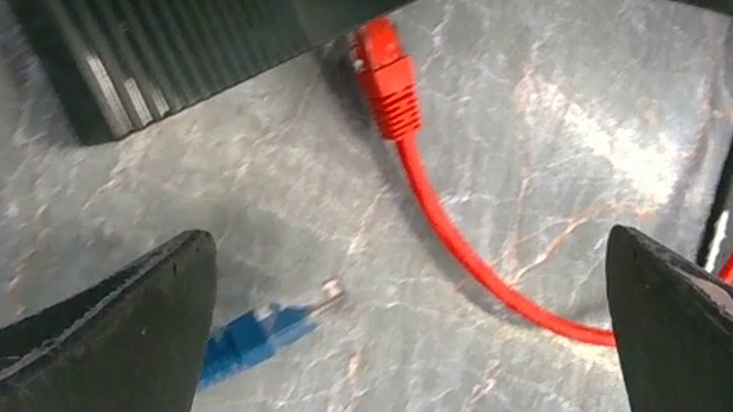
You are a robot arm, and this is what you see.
Euclidean distance to the red plug near [382, 63] from fingertips ... 0.063 meters
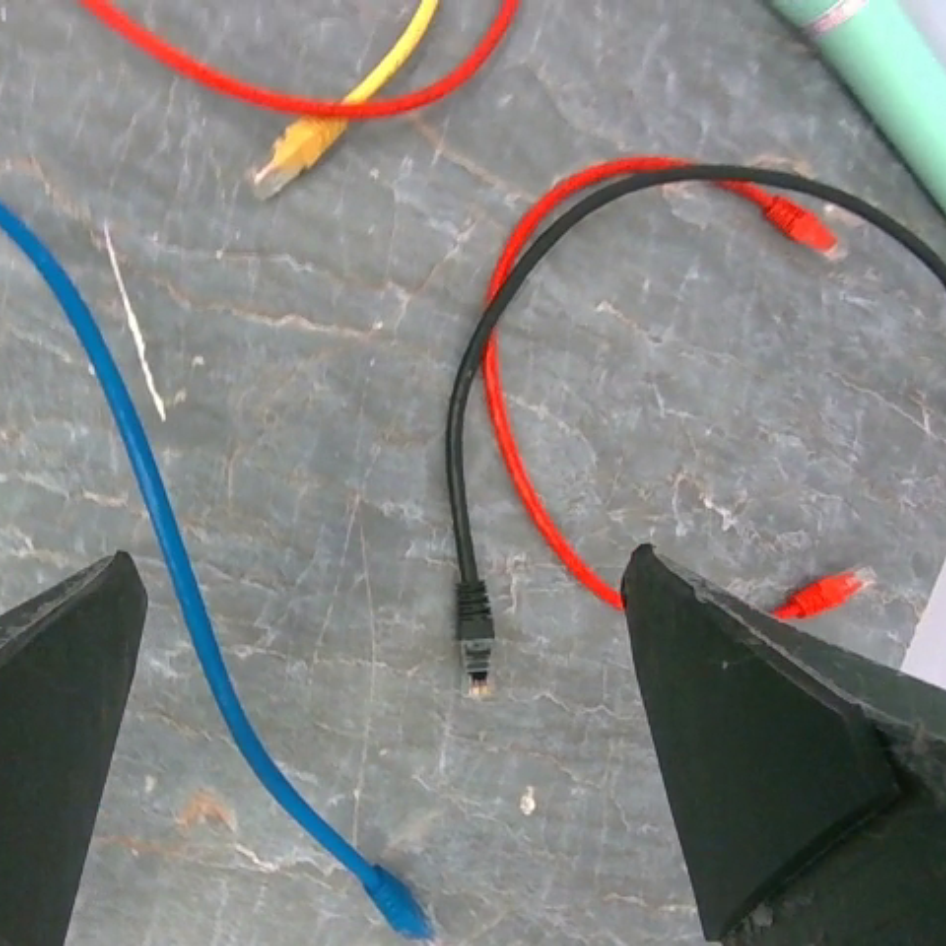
Euclidean distance to the black plug near [473, 621] from fingertips ... 0.172 meters
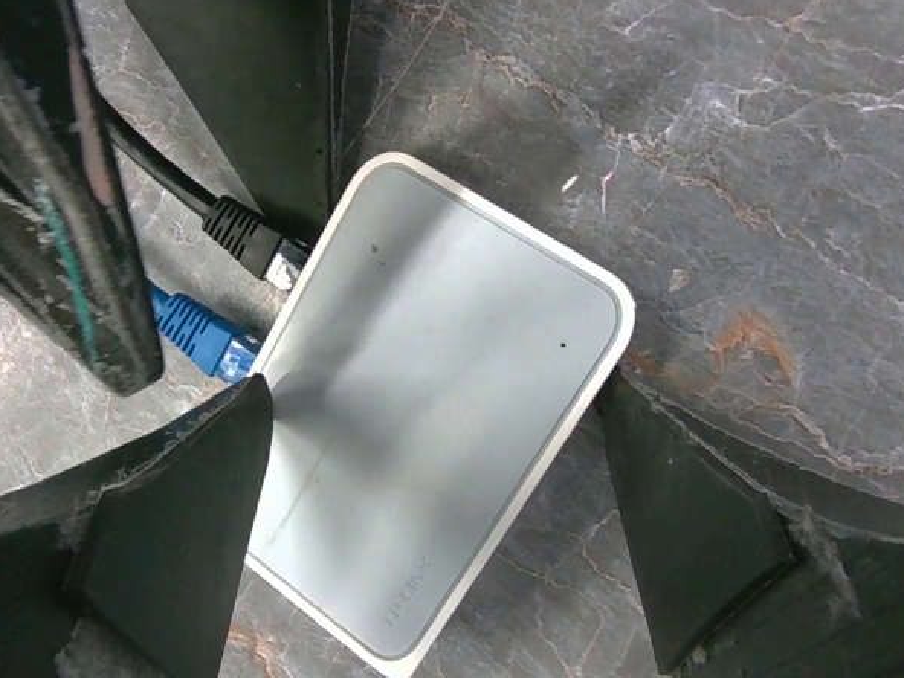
Euclidean distance to the blue plug near [211, 341] from fingertips ... 0.064 meters
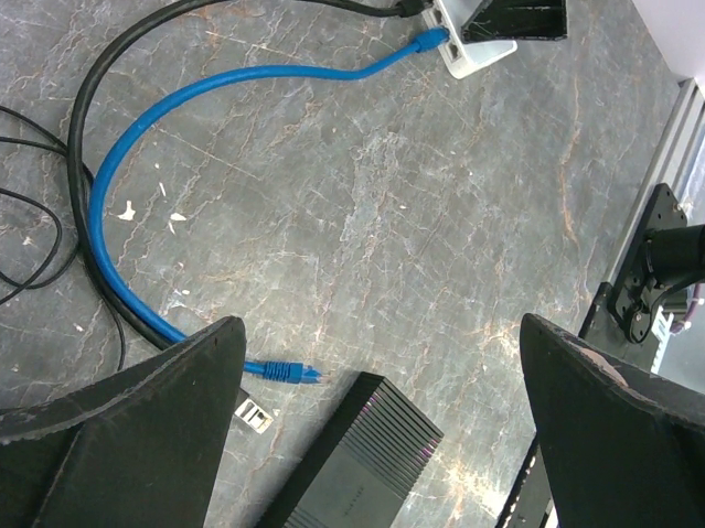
Euclidean distance to the black ribbed block near [353, 477] from fingertips ... 0.175 meters
